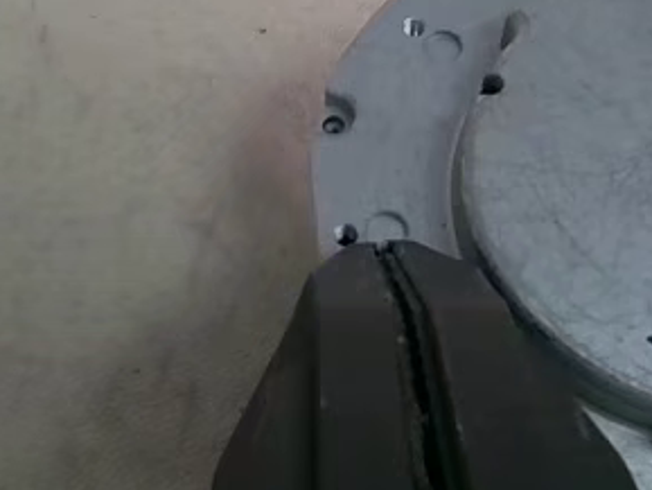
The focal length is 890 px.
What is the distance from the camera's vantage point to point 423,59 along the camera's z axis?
11.5 centimetres

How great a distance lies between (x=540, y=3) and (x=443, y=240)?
0.116ft

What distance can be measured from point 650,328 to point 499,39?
4.3 centimetres

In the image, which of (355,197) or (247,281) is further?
(247,281)

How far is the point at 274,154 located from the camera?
0.155 metres

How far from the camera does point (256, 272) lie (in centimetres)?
13.9

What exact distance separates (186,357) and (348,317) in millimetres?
60

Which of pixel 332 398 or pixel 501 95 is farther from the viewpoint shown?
pixel 501 95

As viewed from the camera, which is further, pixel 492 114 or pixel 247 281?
pixel 247 281

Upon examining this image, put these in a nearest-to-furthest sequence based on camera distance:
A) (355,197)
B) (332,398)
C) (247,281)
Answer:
(332,398) → (355,197) → (247,281)

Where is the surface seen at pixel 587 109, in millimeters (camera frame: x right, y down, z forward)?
(31, -16, 108)

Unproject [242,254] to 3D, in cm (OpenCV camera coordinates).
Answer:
(-1.3, 0.1, 14.1)

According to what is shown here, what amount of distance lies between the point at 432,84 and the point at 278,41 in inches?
2.58

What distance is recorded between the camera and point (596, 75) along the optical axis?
0.110m

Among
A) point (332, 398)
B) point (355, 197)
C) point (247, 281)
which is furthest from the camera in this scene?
point (247, 281)

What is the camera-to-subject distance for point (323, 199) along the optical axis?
10.8 cm

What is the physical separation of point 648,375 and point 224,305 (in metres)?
0.064

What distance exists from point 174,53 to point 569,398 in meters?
0.115

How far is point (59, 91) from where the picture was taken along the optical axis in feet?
0.495

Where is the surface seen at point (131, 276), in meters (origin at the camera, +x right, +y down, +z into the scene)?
(-0.029, 0.005, 0.134)

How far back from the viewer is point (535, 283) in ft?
0.312

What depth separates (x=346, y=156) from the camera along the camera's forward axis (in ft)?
0.360

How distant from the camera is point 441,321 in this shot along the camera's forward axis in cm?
7.6
